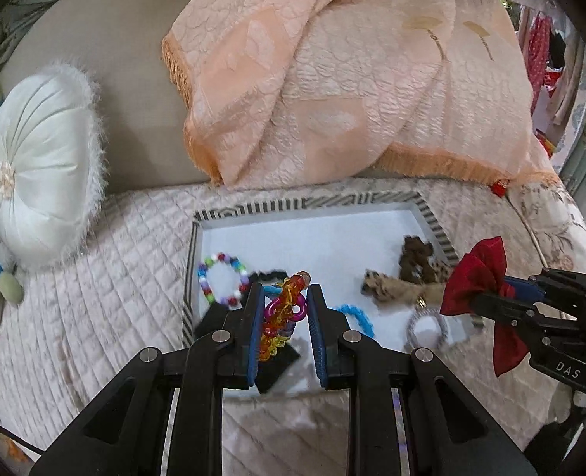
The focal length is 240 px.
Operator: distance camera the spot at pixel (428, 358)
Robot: 6.2 cm.
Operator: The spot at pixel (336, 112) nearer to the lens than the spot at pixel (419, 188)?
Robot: Yep.
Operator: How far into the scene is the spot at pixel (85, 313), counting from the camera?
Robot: 23.2 cm.
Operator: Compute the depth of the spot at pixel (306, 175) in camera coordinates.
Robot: 36.3 cm.
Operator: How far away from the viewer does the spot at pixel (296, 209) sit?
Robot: 31.9 cm.
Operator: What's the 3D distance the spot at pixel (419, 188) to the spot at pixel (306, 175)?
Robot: 21.1 cm.
